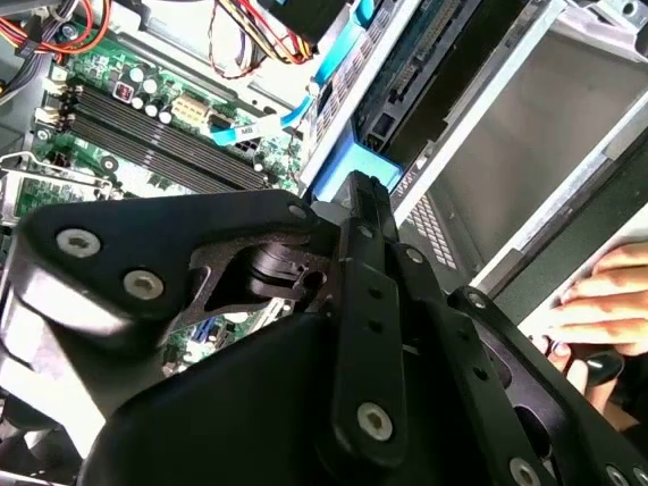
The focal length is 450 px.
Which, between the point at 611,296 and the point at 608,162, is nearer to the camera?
the point at 608,162

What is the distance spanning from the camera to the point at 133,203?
0.09 m

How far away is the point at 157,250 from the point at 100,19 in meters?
0.25

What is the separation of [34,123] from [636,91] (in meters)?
0.34

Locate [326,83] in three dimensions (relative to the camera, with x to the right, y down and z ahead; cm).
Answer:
(0.1, -8.0, 22.4)

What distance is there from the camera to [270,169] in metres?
0.31

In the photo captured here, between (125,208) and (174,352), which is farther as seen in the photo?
(174,352)

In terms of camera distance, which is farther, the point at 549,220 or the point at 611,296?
the point at 611,296

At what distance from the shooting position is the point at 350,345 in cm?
7.6

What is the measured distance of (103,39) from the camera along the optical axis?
0.27 meters

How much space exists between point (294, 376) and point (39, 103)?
1.015 ft

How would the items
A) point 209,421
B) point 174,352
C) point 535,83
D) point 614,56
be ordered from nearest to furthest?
1. point 209,421
2. point 614,56
3. point 535,83
4. point 174,352

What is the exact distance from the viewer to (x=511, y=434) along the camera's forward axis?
2.92 inches

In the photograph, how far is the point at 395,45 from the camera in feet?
0.49

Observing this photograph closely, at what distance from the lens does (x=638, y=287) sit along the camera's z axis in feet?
1.15

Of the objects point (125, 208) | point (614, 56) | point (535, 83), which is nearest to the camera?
point (125, 208)

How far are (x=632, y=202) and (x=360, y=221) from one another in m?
0.10

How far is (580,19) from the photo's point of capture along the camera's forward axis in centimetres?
15.9

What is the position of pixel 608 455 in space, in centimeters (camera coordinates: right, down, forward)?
(5.5, 4.1, 8.5)

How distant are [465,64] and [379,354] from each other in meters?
0.11

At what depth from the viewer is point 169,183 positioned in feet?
1.05

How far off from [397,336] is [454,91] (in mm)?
100

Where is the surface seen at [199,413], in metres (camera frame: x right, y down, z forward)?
(-0.017, 0.023, 0.062)
